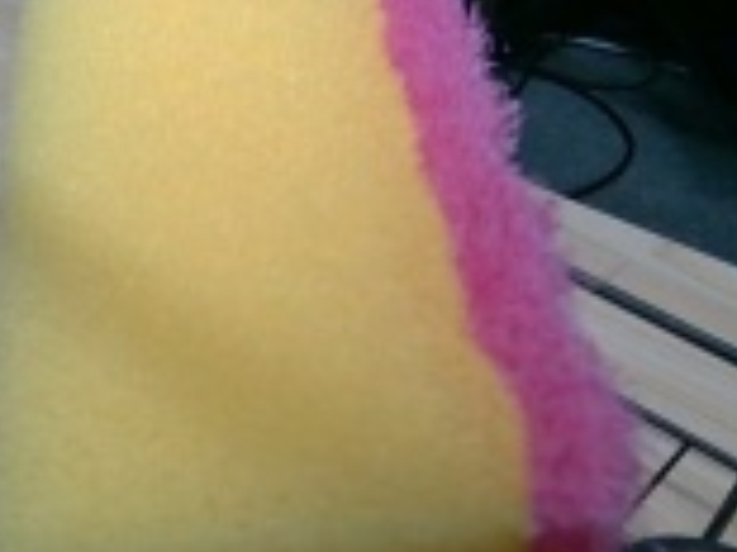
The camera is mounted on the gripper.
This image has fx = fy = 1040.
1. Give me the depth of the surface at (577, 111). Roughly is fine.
72 inches or so.
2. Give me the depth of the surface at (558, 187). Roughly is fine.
65 inches or so.
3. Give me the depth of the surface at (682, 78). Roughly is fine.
77 inches or so.
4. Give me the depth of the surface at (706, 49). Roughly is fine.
65 inches or so.
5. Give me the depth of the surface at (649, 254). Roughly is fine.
17 inches or so.
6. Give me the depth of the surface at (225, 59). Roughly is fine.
2 inches or so.
